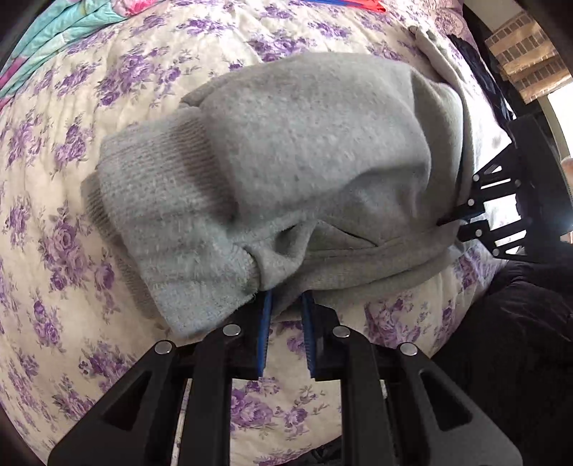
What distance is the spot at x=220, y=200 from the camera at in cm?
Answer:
7.6cm
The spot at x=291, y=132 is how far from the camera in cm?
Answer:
7.2cm
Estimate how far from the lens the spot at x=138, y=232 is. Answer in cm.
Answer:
6.9cm
